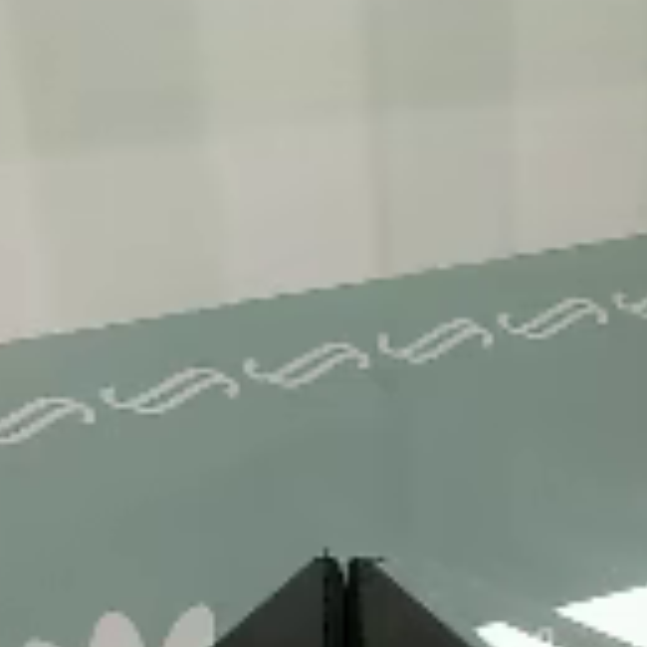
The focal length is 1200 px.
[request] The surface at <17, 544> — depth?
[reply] Somewhere near 282 millimetres.
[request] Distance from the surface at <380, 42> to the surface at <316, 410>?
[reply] Somewhere around 91 millimetres.
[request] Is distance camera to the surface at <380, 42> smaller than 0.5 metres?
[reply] Yes
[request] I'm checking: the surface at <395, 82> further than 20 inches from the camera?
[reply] No
